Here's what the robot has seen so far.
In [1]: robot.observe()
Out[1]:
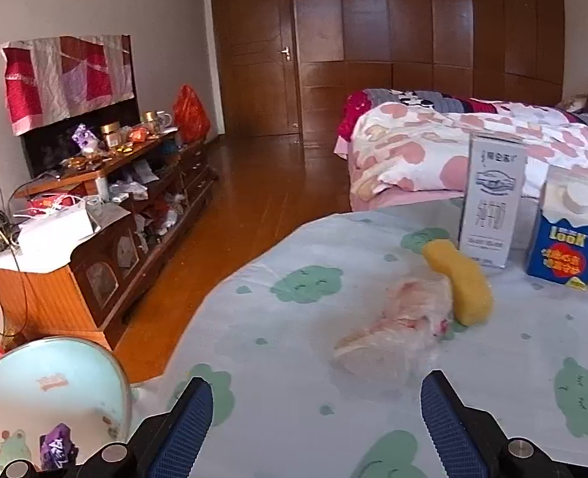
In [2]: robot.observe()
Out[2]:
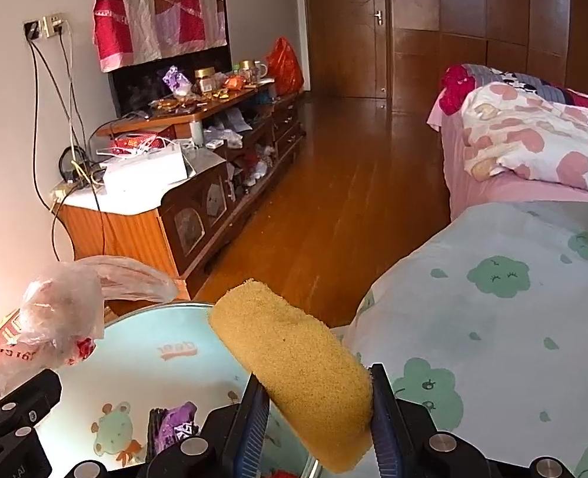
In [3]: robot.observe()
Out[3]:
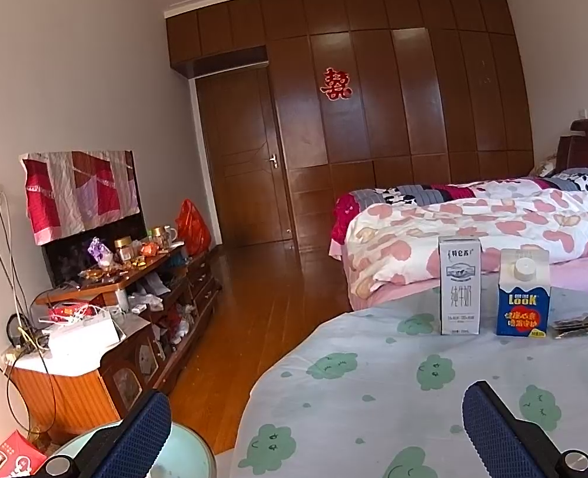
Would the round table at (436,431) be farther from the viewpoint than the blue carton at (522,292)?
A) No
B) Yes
A
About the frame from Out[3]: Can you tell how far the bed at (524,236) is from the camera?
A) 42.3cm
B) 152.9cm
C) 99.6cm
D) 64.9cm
C
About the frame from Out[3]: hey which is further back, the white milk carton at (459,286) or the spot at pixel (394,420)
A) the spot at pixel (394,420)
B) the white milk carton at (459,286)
B
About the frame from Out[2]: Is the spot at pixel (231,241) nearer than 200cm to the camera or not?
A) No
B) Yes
B
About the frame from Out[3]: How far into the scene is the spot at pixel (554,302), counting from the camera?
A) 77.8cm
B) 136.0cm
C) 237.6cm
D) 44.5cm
D
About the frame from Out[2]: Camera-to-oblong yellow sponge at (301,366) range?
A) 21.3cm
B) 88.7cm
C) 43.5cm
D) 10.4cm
D
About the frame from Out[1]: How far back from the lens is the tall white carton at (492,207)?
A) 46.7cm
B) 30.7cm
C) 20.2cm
B
